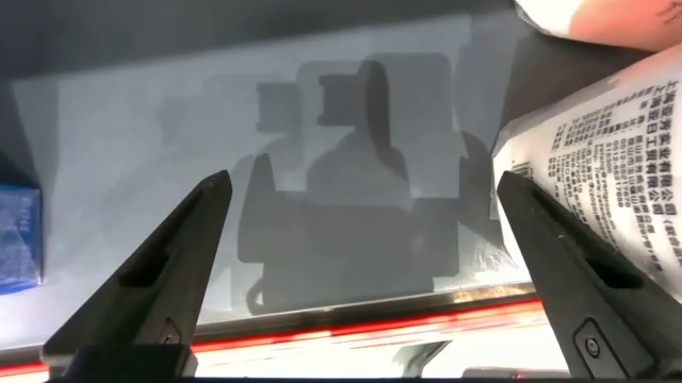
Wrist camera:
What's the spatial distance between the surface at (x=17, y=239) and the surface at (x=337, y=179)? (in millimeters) 147mm
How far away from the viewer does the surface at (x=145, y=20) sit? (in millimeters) 182mm
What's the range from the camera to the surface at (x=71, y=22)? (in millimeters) 184mm
